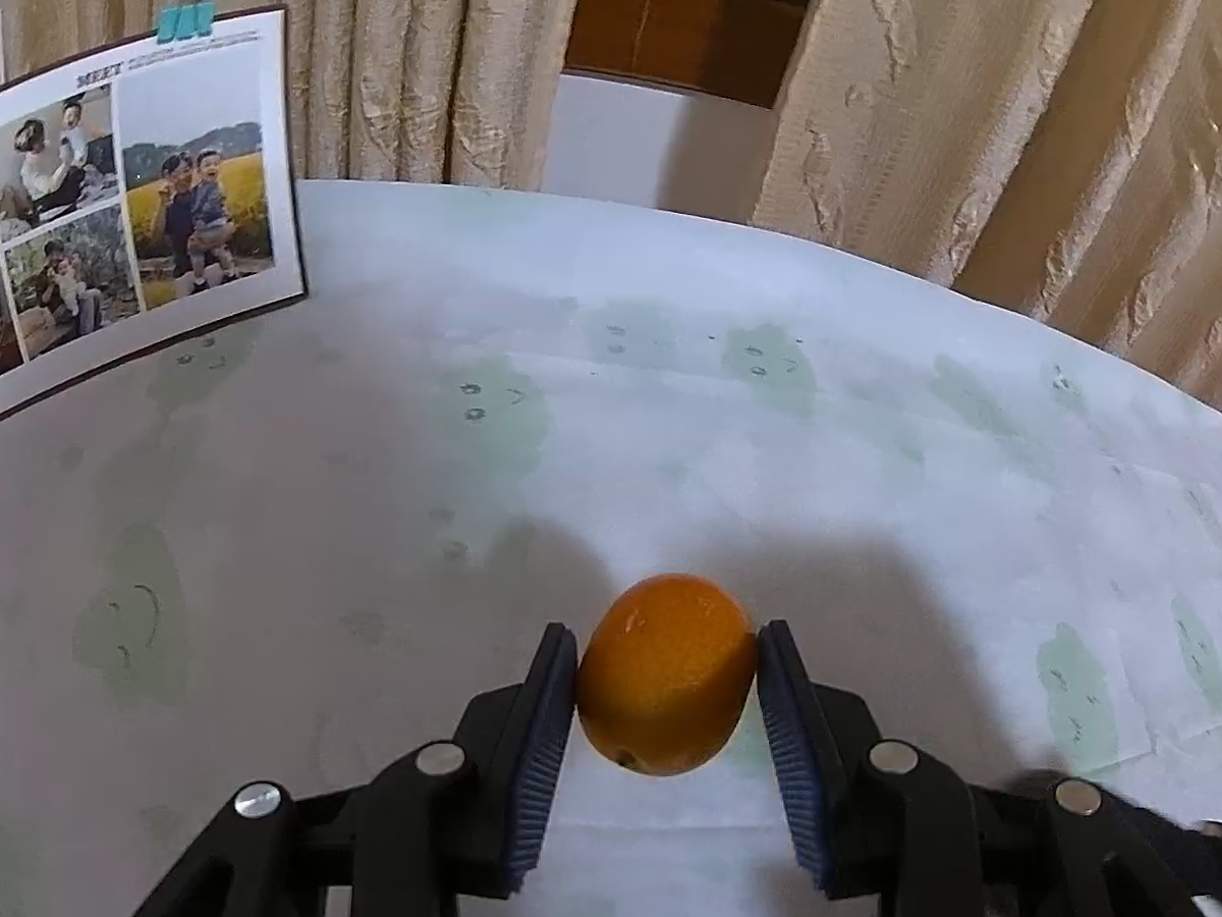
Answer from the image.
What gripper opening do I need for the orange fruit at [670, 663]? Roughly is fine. 0.03 m
